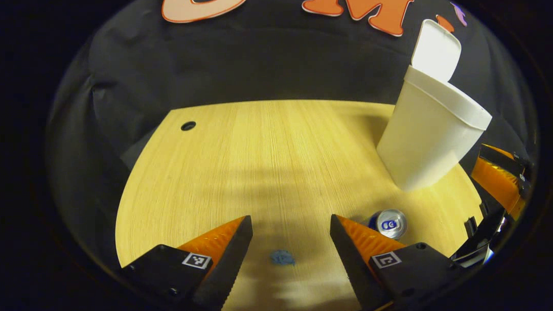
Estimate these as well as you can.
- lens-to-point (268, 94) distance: 48.8 centimeters
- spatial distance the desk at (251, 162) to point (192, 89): 32.9 centimeters
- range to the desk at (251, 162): 34.9 centimeters
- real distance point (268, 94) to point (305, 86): 12.4 centimeters
